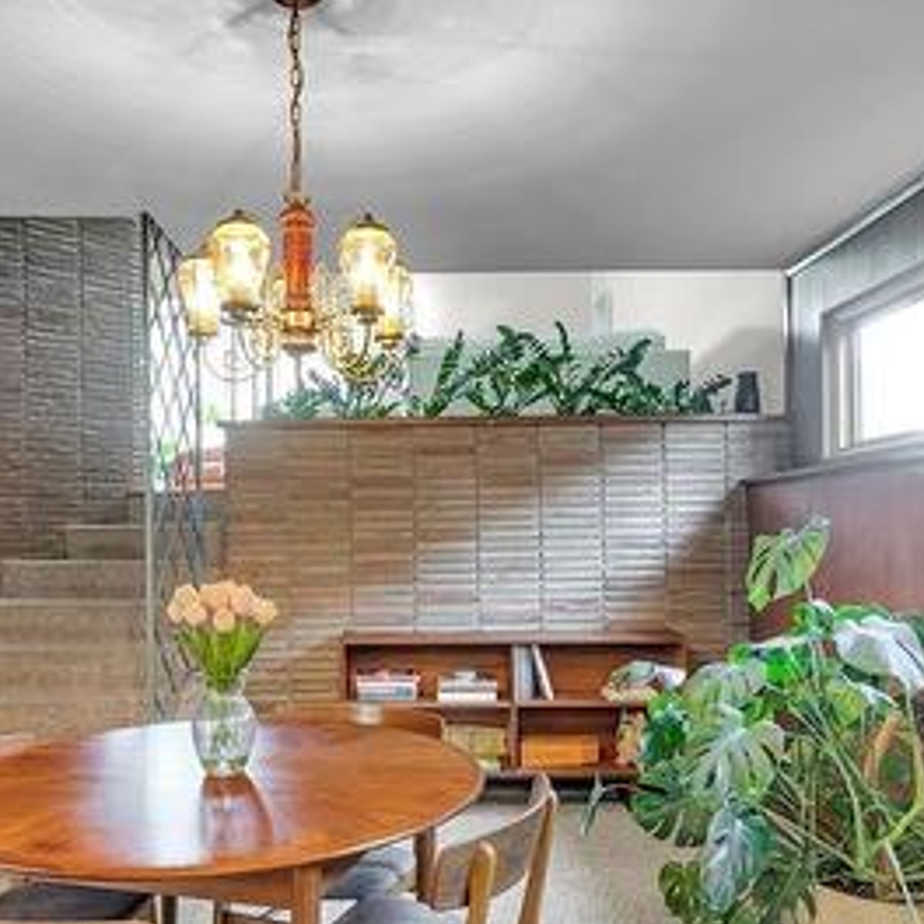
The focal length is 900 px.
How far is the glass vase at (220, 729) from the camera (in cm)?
190.5
